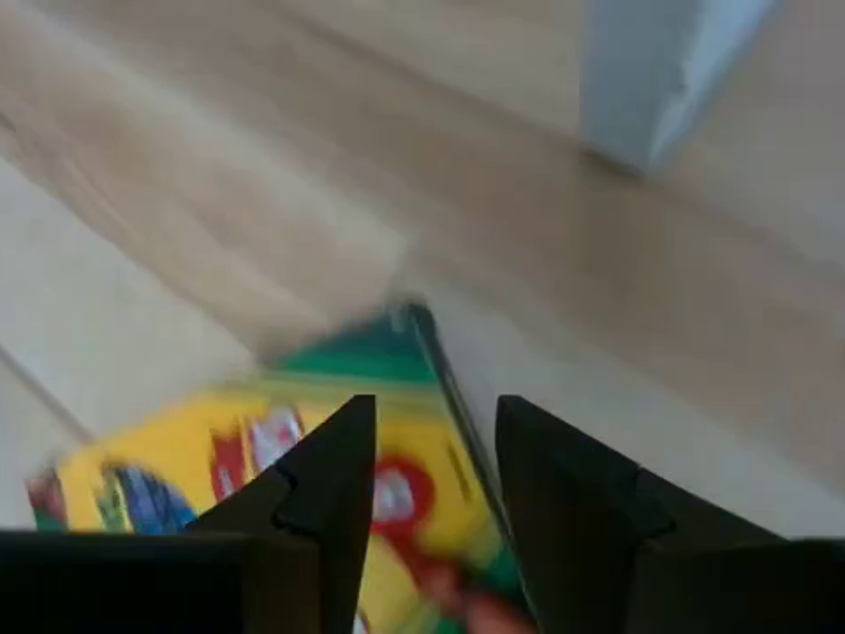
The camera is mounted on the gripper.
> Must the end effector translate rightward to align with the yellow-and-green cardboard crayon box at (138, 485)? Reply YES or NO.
NO
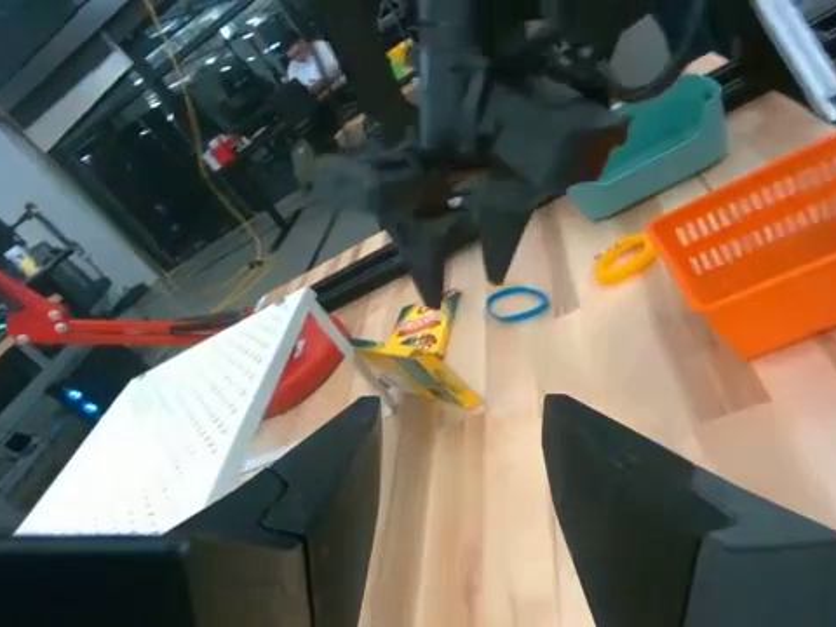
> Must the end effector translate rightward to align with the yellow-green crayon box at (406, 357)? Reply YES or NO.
NO
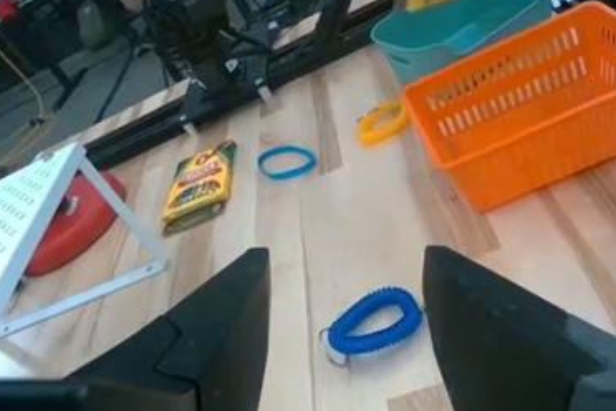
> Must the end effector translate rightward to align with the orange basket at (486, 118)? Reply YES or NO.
YES
